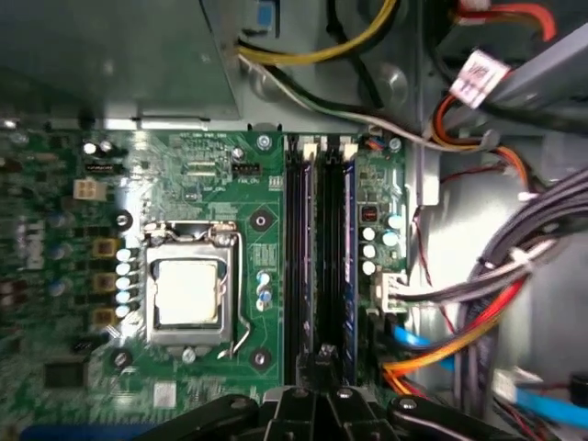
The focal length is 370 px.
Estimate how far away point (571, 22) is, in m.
0.174
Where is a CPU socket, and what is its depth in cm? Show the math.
Position in the image: (190, 262)
Opposite edges: (192, 346), (194, 223)
Span in the image = √((194 − 192)² + (346 − 223)²) = 123 px
Actual span ≈ 6.6 cm
Distance from the camera = focal length × actual span / span in the image = 370 × 6.6 / 123 = 19.9 cm
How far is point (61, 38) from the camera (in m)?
0.121
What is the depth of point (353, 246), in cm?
17.4
